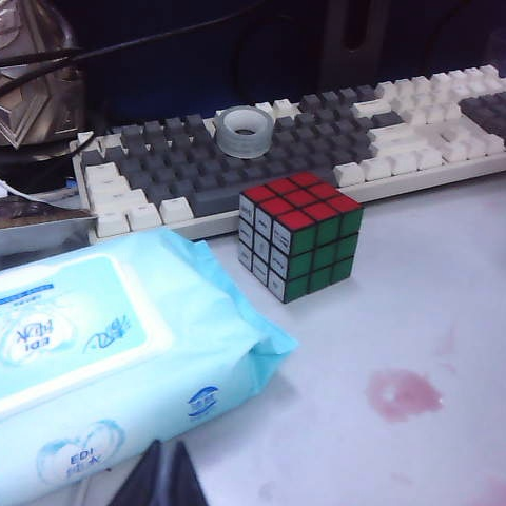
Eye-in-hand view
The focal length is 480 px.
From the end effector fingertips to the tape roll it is 35.0 centimeters.
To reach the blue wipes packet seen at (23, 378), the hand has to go left.
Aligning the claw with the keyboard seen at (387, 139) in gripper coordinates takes 15.2 centimeters to the right and 3.3 centimeters down.
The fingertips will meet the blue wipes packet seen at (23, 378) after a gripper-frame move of 7.0 centimeters to the left, 6.2 centimeters down and 8.3 centimeters forward.
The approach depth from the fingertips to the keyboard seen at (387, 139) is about 34.1 centimeters.
